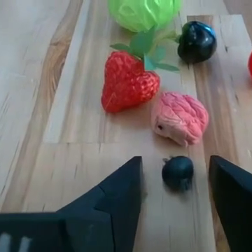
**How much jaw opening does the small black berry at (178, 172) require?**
0.6 inches

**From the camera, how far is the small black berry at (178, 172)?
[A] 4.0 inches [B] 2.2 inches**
A

